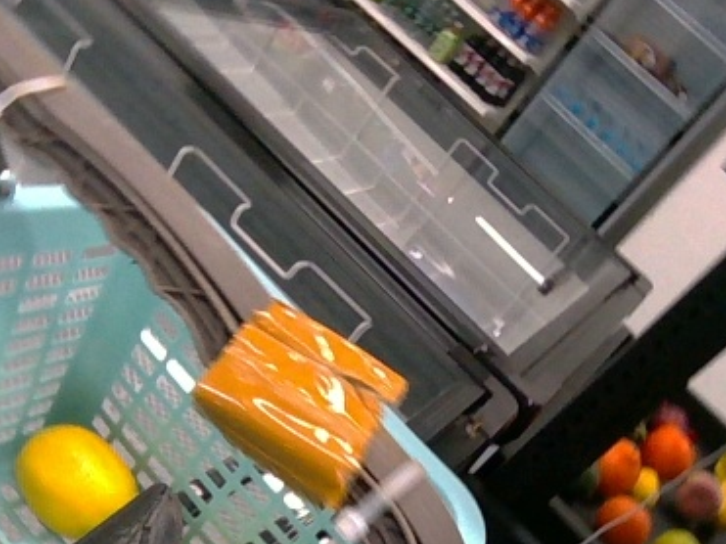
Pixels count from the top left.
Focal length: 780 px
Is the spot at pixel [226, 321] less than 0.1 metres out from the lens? No
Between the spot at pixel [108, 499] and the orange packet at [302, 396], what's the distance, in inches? I'd say 12.1 inches.
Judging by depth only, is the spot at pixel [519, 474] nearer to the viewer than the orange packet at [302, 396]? No
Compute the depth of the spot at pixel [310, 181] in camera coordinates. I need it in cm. Its depth is about 107.8 centimetres.
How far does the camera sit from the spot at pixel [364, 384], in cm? Somewhere near 21.7 centimetres.
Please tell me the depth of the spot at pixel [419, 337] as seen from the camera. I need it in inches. Maybe 36.3 inches.
